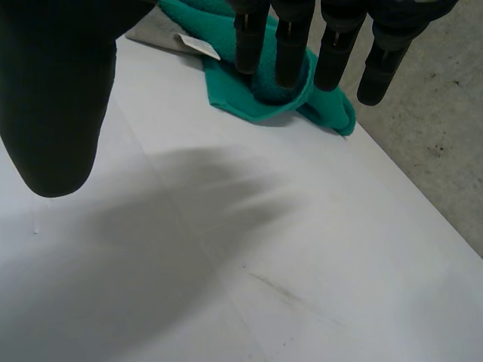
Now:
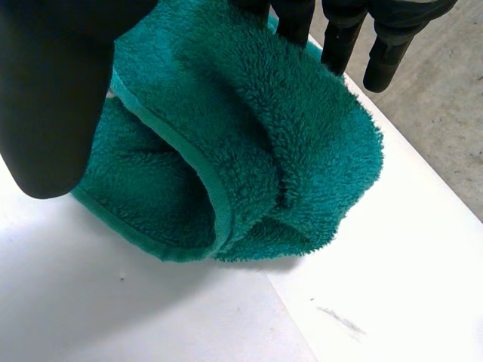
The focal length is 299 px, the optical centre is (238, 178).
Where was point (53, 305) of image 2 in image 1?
out of view
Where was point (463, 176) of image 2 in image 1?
[421, 169]
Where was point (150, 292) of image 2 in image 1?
[66, 248]
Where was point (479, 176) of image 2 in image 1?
[436, 168]
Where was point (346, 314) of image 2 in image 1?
[281, 281]
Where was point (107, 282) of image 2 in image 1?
[19, 236]
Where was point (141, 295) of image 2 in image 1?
[56, 250]
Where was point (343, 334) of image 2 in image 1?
[275, 299]
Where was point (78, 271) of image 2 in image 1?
out of view
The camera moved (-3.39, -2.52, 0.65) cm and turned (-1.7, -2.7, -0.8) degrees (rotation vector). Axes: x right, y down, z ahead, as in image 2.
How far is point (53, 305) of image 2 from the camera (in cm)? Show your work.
Match in image 1: out of view, so can't triangulate
Estimated depth ≈ 11.5 cm
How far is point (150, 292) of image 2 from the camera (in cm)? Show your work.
Match in image 1: (66, 248)
Lens distortion: small
Without the rotation = (66, 248) rotated by (1.7, 2.7, 0.8) degrees = (84, 235)
Disparity in x = 84 - 150 = -66 px
Pixels from centre = 84 - 238 = -154 px
Depth = (focal length · move right - pixels from centre · move ahead) / disparity = (299 · (-3.39) - (-154) · 0.65) / (-66) = (-1013.61 - (-100.1)) / (-66) = -913.51 / (-66) = 13.8 cm
